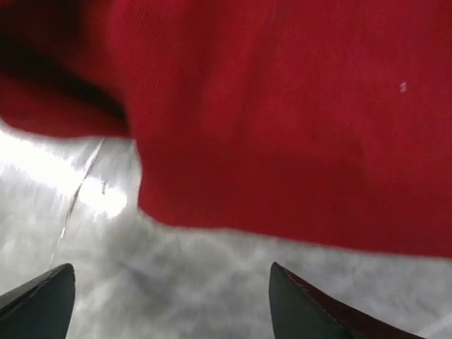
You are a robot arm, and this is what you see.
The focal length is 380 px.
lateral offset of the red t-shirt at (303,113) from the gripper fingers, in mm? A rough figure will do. It comes to 48 millimeters to the right.
